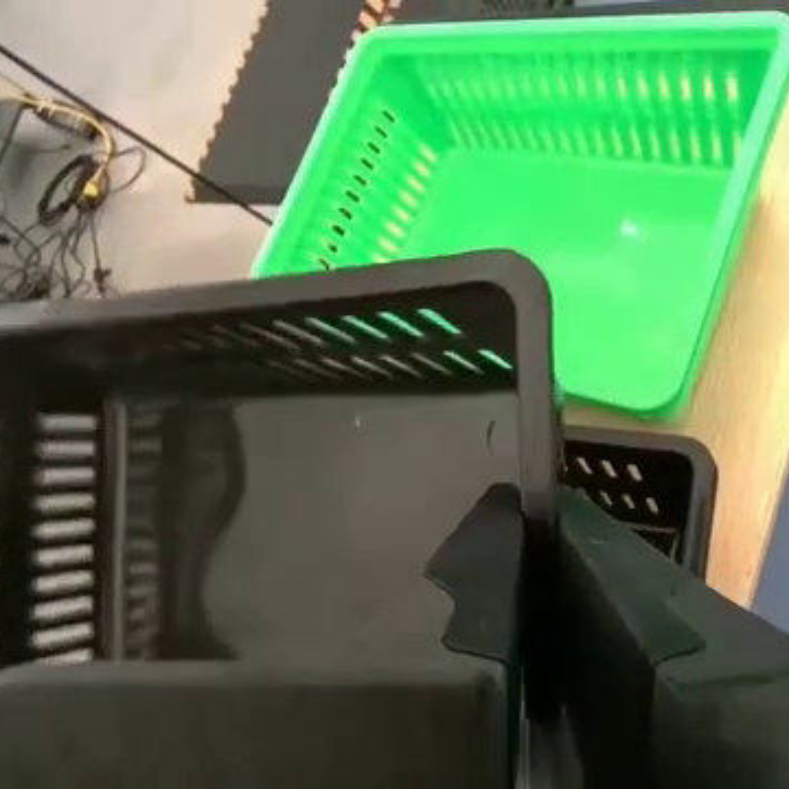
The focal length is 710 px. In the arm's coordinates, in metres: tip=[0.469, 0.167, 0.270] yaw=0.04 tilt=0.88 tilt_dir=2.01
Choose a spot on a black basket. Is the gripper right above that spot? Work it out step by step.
Black basket: pixel (643, 472)
Spot straight below the gripper: (742, 664)
Gap right in the image ~ 0.004 m
Gap up in the image ~ 0.031 m
Image right, in the arm's axes = (cos(yaw), sin(yaw)) = (cos(0.04), sin(0.04)) = (0.999, 0.040)
Image up, in the arm's axes = (-sin(yaw), cos(yaw)) = (-0.040, 0.999)
Move = gap right * image right + gap up * image up = 0.004 * (0.999, 0.040) + 0.031 * (-0.040, 0.999) = (0.003, 0.031) m
Goal = tip + move = (0.469, 0.167) + (0.003, 0.031) = (0.472, 0.198) m
Distance to move = sqrt(0.003**2 + 0.031**2) = 0.031 m
Lined up (within 0.02 m)? 0.031 >= 0.02, so no
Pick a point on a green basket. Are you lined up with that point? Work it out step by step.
Green basket: pixel (551, 139)
Spot straight below the gripper: (742, 664)
Gap right in the image ~ -0.020 m
Gap up in the image ~ 0.176 m
Image right, in the arm's axes = (cos(yaw), sin(yaw)) = (cos(0.04), sin(0.04)) = (0.999, 0.040)
Image up, in the arm's axes = (-sin(yaw), cos(yaw)) = (-0.040, 0.999)
Move = gap right * image right + gap up * image up = -0.020 * (0.999, 0.040) + 0.176 * (-0.040, 0.999) = (-0.027, 0.175) m
Goal = tip + move = (0.469, 0.167) + (-0.027, 0.175) = (0.442, 0.342) m
Distance to move = sqrt((-0.027)**2 + 0.175**2) = 0.177 m
Lined up (within 0.02 m)? 0.177 >= 0.02, so no
